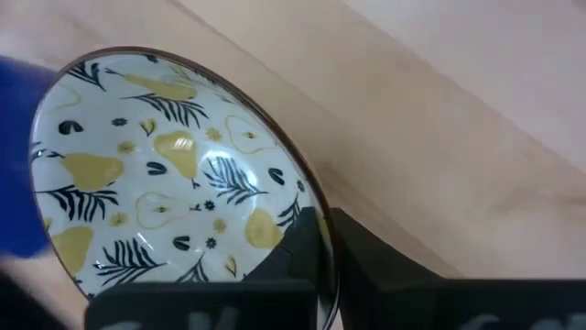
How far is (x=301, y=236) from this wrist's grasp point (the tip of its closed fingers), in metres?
0.03

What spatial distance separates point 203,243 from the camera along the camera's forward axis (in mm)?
139

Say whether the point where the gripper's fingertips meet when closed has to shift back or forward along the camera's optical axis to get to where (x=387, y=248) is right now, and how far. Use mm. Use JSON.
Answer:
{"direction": "back", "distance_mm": 37}

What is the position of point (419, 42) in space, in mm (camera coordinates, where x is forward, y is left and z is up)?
(132, -56, 55)

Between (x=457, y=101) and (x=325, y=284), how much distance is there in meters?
0.10

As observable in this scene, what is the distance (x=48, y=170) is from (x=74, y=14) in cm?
12.2

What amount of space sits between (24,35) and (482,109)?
28.9 centimetres

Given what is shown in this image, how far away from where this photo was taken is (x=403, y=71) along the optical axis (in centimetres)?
13.7

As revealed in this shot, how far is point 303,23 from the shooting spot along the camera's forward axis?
14.6cm

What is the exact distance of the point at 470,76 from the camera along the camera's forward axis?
0.13 m

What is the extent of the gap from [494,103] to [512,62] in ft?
0.06

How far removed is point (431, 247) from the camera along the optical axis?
152mm

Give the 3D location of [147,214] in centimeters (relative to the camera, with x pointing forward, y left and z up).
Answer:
(13.8, 6.8, -2.3)

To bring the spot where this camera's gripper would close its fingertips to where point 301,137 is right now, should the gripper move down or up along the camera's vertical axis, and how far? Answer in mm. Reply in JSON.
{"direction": "up", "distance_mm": 34}

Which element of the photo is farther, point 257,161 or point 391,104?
point 391,104

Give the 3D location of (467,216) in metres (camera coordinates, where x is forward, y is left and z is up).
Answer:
(0.143, -0.084, -0.024)

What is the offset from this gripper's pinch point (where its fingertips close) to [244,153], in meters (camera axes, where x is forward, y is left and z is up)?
(0.013, 0.031, 0.024)

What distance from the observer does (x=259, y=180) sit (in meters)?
0.12

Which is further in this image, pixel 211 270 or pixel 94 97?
pixel 211 270

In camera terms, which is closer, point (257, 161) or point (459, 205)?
point (257, 161)

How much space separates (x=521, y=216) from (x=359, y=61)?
0.10 metres

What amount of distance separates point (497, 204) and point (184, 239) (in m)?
0.15

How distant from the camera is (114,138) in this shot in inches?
4.99

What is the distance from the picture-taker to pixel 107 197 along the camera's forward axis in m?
0.13

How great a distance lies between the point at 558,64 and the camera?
119 mm
